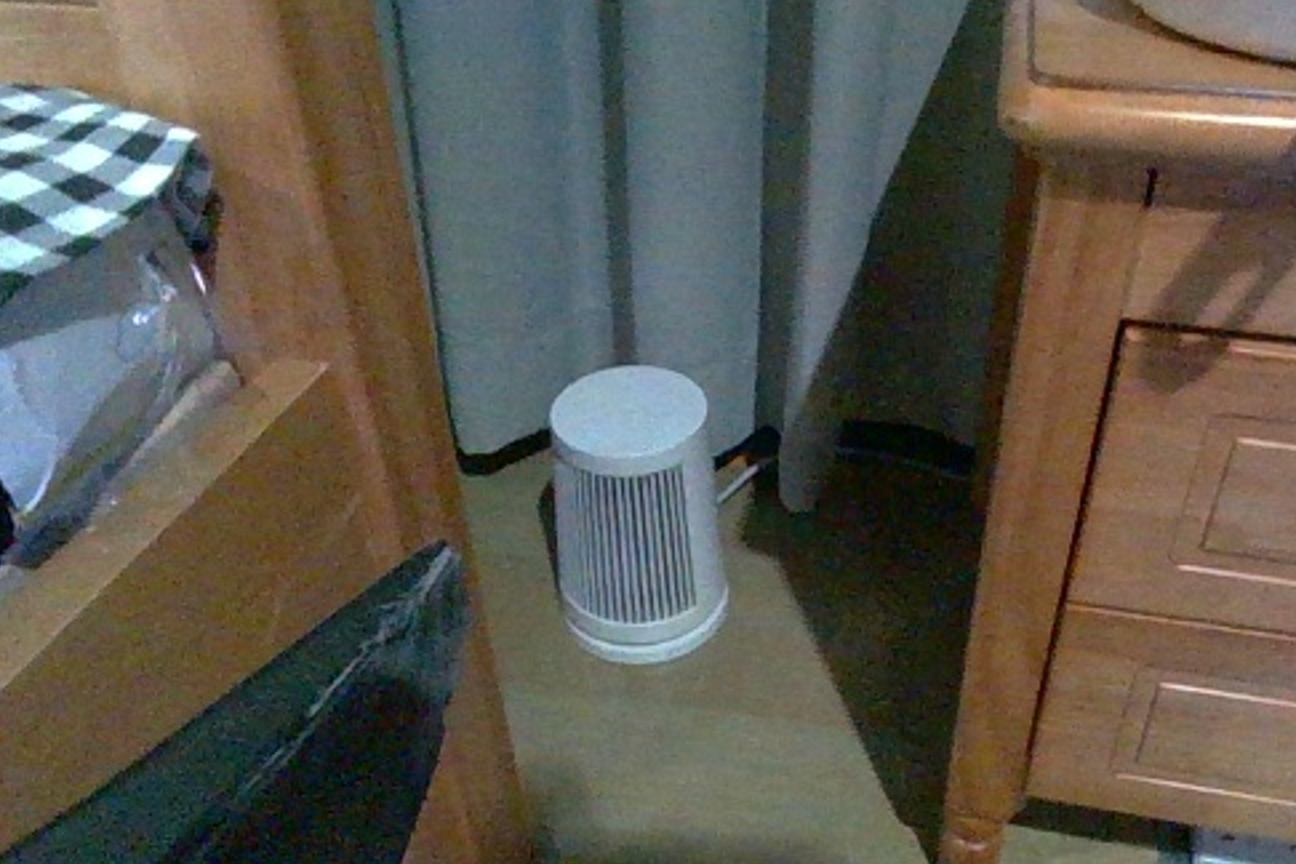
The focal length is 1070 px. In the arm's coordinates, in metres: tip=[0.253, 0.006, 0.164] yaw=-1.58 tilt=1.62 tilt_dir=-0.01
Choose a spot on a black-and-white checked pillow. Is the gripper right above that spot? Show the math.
Black-and-white checked pillow: at (57, 204)
Going straight down, the gripper lands: below the image
Offset right in the image ≈ -0.207 m
Offset up in the image ≈ 0.195 m
Image right, in the arm's axes = (cos(yaw), sin(yaw)) = (cos(-1.58), sin(-1.58)) = (-0.009, -1.000)
Image up, in the arm's axes = (-sin(yaw), cos(yaw)) = (1.000, -0.009)
Move = offset right * image right + offset up * image up = -0.207 * (-0.009, -1.000) + 0.195 * (1.000, -0.009) = (0.197, 0.205) m
Target = tip + move = (0.253, 0.006) + (0.197, 0.205) = (0.450, 0.211) m
Distance to move = sqrt(0.197^2 + 0.205^2) = 0.284 m
Lined up (within 0.02 m)? 0.284 >= 0.02, so no
